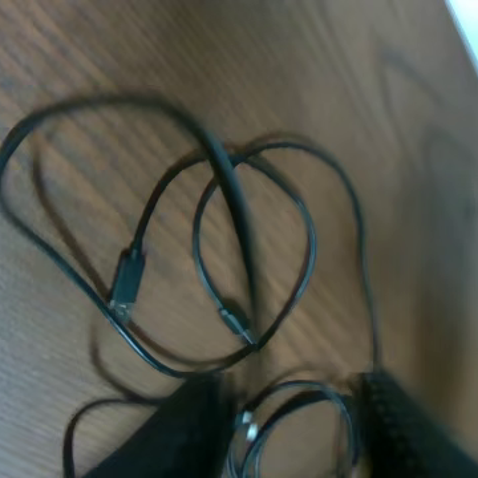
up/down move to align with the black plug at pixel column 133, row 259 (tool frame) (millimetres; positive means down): 52
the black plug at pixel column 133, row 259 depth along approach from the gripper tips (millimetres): 156
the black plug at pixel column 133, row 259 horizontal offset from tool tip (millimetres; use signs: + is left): 94
